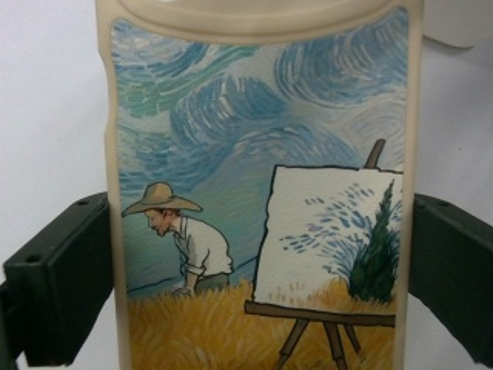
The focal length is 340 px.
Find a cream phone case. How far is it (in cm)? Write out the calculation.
Pixel: (264, 88)
Endpoints: (110, 184), (412, 184)
Apparent size = 412 − 110 = 302 px
Physical size ≈ 6.9 cm
Distance from the camera = focal length × physical size ÷ apparent size = 340 × 6.9 ÷ 302 = 7.8 cm
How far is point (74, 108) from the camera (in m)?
0.241
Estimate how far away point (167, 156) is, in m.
0.074
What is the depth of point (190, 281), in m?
0.078
